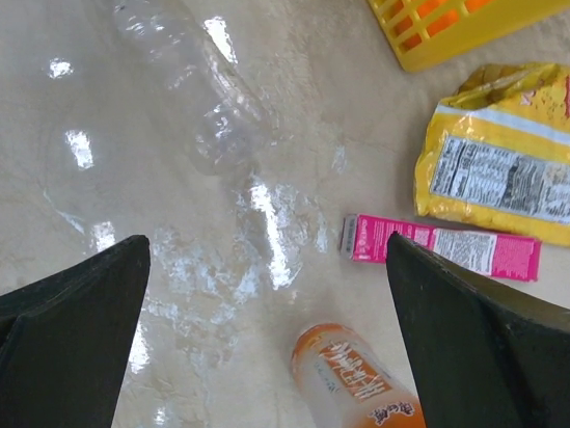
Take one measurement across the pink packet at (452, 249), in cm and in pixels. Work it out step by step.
Physical span ≈ 16.8 cm
Endpoints: (342, 235), (538, 260)
Span in pixels = √((538 − 342)² + (260 − 235)²) = 198 px
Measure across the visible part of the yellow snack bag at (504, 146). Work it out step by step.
Physical span ≈ 14.1 cm
Endpoints: (504, 65), (504, 231)
Span in pixels = 231 − 65 = 166 px
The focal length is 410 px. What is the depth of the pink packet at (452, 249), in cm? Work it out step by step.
Distance from the camera = focal length × physical span ÷ span in pixels = 410 × 16.8 ÷ 198 = 34.8 cm
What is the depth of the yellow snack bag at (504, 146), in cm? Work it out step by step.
Distance from the camera = focal length × physical span ÷ span in pixels = 410 × 14.1 ÷ 166 = 34.8 cm
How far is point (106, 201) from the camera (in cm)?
32.8
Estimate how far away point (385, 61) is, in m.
0.361
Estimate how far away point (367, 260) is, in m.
0.320
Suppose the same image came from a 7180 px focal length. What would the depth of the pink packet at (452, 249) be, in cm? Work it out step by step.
Distance from the camera = focal length × physical span ÷ span in pixels = 7180 × 16.8 ÷ 198 = 609.2 cm
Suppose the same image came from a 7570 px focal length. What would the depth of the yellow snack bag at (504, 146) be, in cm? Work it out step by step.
Distance from the camera = focal length × physical span ÷ span in pixels = 7570 × 14.1 ÷ 166 = 643.0 cm
